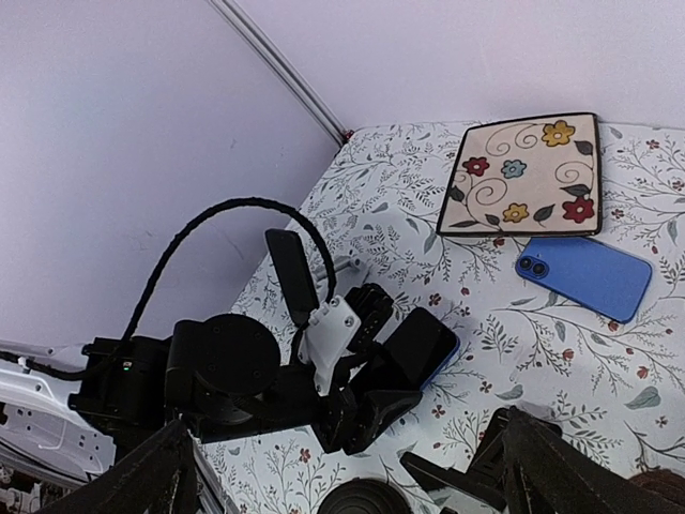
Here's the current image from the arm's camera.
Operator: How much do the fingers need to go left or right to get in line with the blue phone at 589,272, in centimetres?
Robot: 25.0 to the right
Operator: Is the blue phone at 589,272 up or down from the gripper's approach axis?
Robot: down
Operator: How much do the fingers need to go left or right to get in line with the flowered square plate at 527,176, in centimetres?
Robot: 23.8 to the right
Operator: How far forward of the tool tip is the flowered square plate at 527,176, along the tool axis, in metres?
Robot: 0.366
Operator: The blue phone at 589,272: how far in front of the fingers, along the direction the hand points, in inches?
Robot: 8.4
